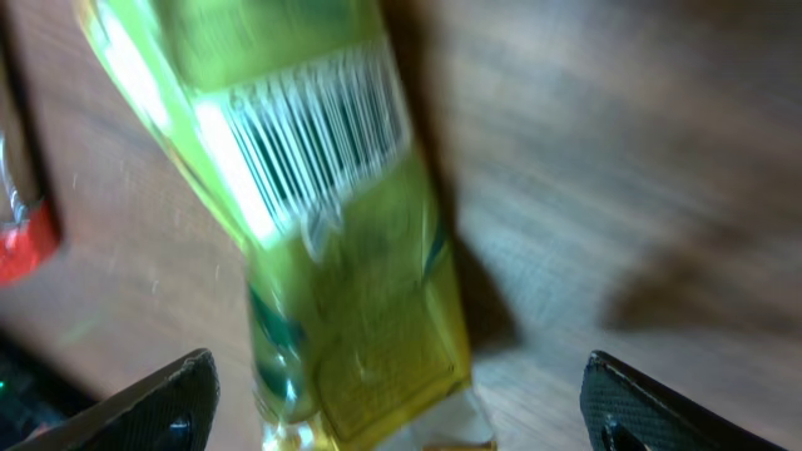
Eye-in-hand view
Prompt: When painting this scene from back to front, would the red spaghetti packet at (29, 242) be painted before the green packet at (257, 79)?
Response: yes

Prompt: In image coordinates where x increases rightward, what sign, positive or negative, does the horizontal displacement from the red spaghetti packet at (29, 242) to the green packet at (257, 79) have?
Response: positive

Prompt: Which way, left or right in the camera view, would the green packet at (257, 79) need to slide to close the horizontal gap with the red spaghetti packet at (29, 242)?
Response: left

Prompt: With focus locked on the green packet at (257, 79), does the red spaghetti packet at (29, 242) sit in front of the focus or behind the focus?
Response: behind the focus

